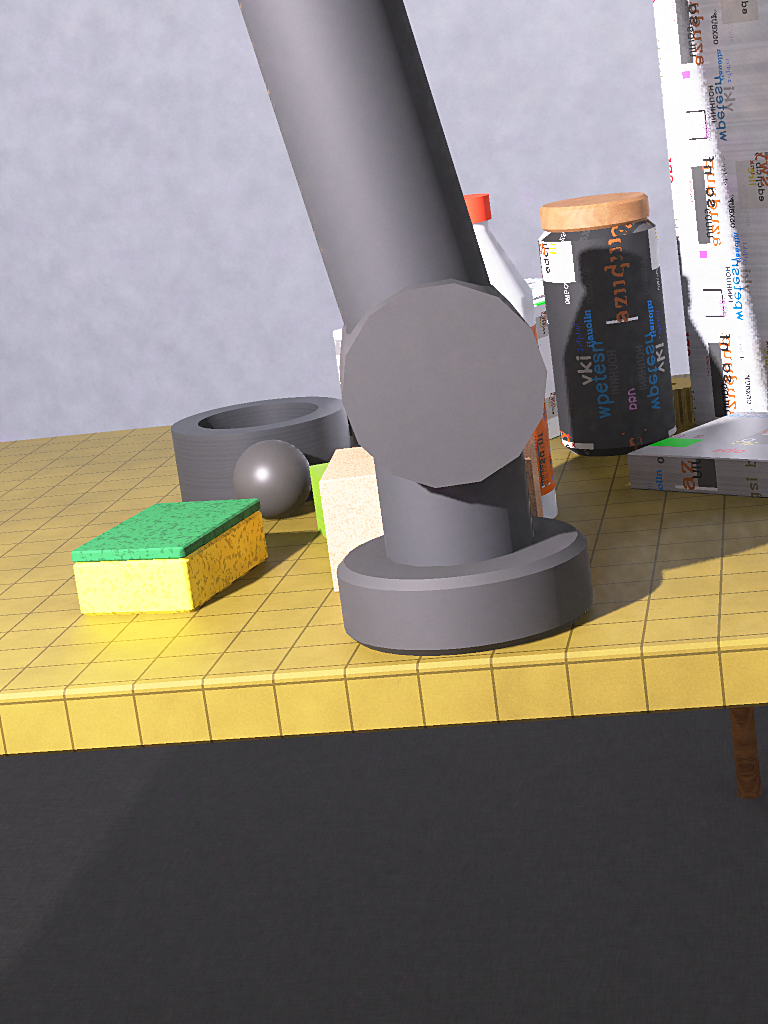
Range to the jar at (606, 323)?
1.22 m
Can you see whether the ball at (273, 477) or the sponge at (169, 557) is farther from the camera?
the ball
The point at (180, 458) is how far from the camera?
1.25 m
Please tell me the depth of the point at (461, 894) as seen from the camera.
2.24 m
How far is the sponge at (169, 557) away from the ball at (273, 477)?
0.17 m
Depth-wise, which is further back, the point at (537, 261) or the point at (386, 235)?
the point at (537, 261)
